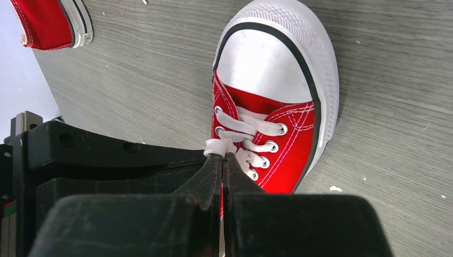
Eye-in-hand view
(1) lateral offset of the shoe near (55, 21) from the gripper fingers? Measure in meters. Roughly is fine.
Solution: 0.19 m left.
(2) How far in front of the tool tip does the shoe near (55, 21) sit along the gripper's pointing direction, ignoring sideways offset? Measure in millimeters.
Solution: 178 mm.
